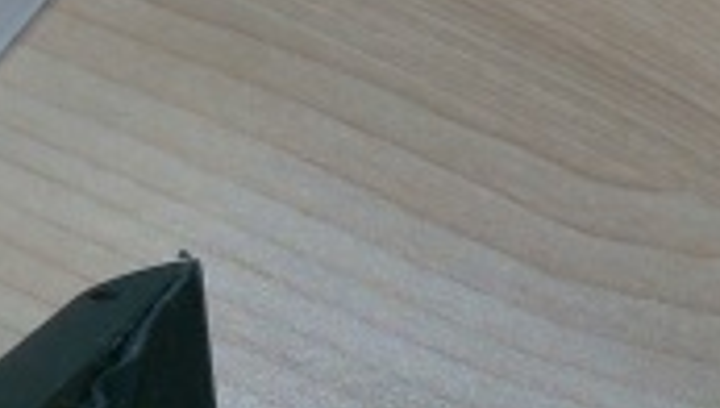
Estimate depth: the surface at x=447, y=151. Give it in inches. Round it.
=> 6 in.
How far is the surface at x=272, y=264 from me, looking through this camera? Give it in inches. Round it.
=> 5 in.
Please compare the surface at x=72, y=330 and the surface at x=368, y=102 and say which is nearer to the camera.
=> The surface at x=72, y=330.
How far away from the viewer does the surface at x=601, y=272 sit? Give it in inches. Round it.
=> 5 in.
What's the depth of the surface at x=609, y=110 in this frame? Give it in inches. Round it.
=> 6 in.
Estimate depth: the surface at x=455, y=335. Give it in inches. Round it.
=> 5 in.
